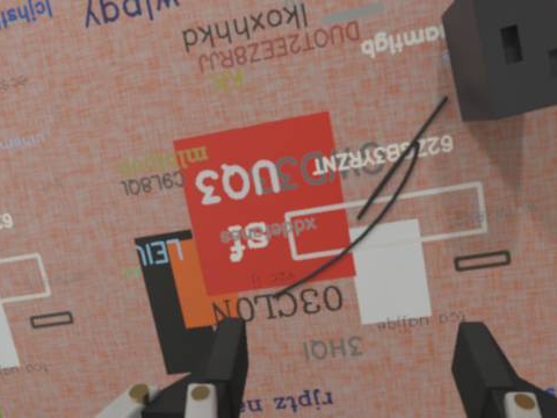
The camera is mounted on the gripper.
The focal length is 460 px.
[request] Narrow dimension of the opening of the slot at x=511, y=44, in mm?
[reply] 9
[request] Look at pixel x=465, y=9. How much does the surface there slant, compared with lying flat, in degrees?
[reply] 90
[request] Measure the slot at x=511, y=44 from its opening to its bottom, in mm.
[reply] 8
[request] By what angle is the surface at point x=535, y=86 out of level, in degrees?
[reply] 0
